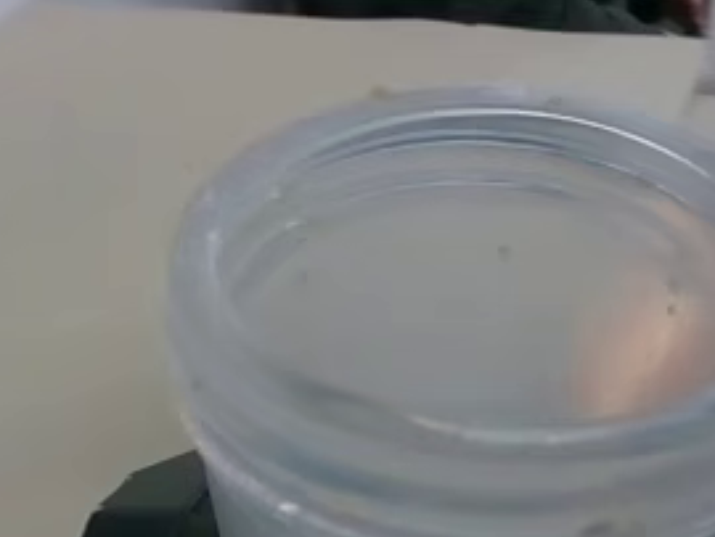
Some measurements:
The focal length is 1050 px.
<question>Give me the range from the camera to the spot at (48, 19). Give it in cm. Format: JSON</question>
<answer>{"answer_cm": 79.2}</answer>
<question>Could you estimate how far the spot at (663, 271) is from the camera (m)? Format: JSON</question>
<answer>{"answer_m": 0.084}</answer>
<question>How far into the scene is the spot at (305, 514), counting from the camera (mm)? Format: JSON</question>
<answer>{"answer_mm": 67}</answer>
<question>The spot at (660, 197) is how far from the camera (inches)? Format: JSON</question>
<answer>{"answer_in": 3.4}</answer>
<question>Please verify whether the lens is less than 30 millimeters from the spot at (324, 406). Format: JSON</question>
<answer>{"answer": false}</answer>
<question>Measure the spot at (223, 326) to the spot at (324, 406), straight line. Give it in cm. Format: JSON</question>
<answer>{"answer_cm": 1.1}</answer>
